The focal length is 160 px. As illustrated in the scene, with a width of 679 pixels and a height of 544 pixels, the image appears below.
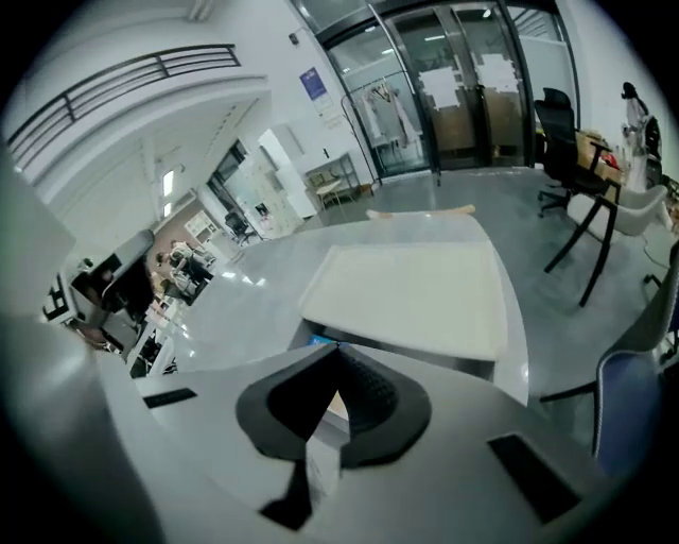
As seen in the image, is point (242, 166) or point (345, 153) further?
point (242, 166)

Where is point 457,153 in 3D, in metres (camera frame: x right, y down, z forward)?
(1.683, -1.646, 1.715)

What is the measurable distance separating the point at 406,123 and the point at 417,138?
63.9 cm

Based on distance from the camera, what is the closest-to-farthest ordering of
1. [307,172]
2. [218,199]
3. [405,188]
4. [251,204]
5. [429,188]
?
[429,188], [405,188], [307,172], [251,204], [218,199]

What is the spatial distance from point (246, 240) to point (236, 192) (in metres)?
1.565

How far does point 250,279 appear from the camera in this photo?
1.698ft

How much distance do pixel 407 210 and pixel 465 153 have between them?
1.416 metres

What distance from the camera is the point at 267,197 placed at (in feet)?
9.687

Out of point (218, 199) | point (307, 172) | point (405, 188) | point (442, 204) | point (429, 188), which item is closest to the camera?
point (442, 204)

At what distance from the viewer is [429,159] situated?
1.983 meters

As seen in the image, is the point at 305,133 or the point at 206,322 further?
the point at 305,133

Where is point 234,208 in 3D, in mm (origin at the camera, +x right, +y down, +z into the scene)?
(-3710, -2097, 4909)

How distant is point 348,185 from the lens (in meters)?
2.268

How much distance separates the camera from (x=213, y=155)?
304.7cm

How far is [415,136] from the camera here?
4.829ft

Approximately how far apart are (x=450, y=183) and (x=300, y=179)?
2.174 metres

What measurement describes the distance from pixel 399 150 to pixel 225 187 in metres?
5.086

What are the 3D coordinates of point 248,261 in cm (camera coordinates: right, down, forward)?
(-41.4, -2.9, 67.2)

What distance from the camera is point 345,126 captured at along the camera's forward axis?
1.844 m

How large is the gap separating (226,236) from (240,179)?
14.362 feet

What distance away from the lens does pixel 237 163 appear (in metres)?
3.329

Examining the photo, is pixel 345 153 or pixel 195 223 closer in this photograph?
pixel 345 153

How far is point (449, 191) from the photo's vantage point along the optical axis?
1600 millimetres
